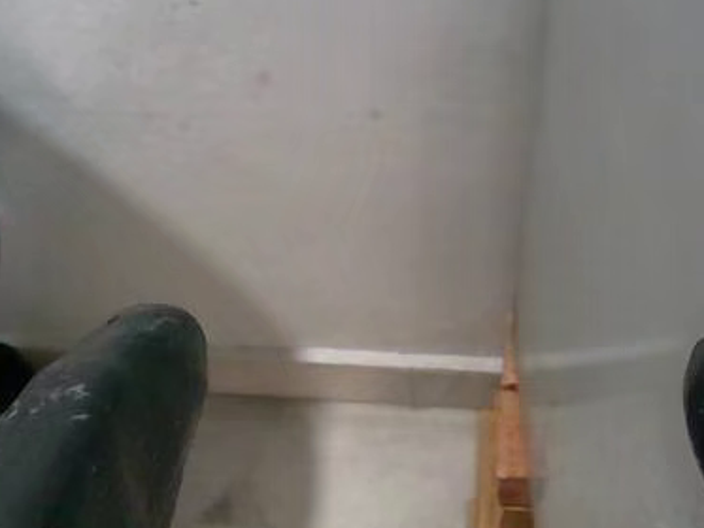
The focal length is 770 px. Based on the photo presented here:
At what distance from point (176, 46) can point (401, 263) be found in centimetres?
29.5

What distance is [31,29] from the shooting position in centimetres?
65.7

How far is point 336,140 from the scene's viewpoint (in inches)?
27.34

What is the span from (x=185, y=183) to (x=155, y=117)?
74 millimetres

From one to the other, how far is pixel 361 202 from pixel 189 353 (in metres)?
0.65

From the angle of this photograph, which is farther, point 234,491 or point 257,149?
point 234,491

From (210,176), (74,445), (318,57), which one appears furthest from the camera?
(210,176)

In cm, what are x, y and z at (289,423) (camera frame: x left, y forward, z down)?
(7.7, 93.6, 19.6)

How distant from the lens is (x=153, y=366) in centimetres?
8.2

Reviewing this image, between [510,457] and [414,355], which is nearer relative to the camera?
[510,457]

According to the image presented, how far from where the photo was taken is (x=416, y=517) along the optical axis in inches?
33.05

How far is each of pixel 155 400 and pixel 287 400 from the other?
0.89m

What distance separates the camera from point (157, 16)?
633 mm

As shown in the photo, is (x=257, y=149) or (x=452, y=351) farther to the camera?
(x=452, y=351)

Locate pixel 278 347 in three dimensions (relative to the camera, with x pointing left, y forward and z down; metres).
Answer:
(0.086, 0.899, 0.099)

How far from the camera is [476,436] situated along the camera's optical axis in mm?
898

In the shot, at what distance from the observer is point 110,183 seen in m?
0.76

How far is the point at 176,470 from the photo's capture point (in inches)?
3.58

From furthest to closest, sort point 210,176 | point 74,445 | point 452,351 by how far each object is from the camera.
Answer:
point 452,351 → point 210,176 → point 74,445

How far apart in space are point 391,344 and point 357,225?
17.2cm

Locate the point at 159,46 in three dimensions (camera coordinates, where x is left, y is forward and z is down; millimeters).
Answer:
(158, 651, -178)

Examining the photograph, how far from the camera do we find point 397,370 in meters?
0.89

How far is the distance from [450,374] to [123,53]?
0.48m
